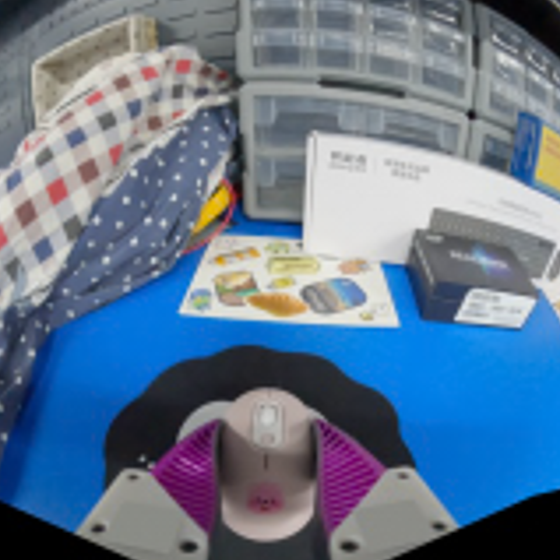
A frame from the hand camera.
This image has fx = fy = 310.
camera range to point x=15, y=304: 21.4 cm
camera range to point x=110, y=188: 26.2 cm
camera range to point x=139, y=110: 27.2 cm
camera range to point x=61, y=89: 40.9 cm
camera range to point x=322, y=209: 33.1 cm
